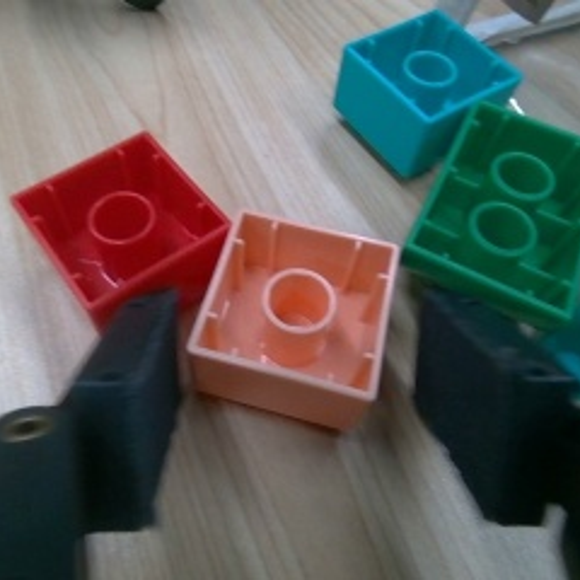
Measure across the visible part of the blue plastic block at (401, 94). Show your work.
Actual span ~ 3.6 cm
Edge pixels: (357, 134), (470, 35)
Span in the image = sqrt((470 - 357)**2 + (134 - 35)**2) = 150 px
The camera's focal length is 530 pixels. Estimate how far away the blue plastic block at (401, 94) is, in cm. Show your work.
Distance = focal length * actual span / span in the image = 530 * 3.6 / 150 = 12.7 cm
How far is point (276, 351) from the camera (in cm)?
8.9
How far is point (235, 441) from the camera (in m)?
0.10
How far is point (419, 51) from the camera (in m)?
0.14
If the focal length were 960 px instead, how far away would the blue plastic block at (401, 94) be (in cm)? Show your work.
Distance = focal length * actual span / span in the image = 960 * 3.6 / 150 = 23.0 cm
